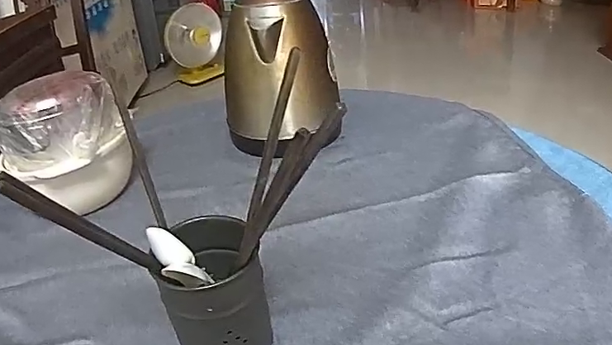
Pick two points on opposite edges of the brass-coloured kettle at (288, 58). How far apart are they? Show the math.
True span ≈ 13.5 cm
Opposite edges: (225, 65), (329, 54)
Span in the image = √((329 − 225)² + (65 − 54)²) = 105 px
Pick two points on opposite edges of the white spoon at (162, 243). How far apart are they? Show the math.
True span ≈ 3.5 cm
Opposite edges: (146, 227), (183, 264)
Span in the image = √((183 − 146)² + (264 − 227)²) = 52 px
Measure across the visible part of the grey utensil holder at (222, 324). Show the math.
True span ≈ 7.3 cm
Opposite edges: (164, 305), (264, 288)
Span in the image = √((264 − 164)² + (305 − 288)²) = 101 px
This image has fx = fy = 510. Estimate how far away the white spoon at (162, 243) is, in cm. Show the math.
Depth = focal length × true span ÷ span in the image = 510 × 3.5 ÷ 52 = 34.3 cm
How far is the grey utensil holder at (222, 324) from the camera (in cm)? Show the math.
Depth = focal length × true span ÷ span in the image = 510 × 7.3 ÷ 101 = 36.9 cm
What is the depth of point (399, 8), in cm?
373.2
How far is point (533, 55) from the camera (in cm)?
271.6
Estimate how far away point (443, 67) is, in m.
2.598
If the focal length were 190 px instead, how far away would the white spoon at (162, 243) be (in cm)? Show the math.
Depth = focal length × true span ÷ span in the image = 190 × 3.5 ÷ 52 = 12.8 cm
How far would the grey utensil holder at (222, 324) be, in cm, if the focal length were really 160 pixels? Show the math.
Depth = focal length × true span ÷ span in the image = 160 × 7.3 ÷ 101 = 11.6 cm
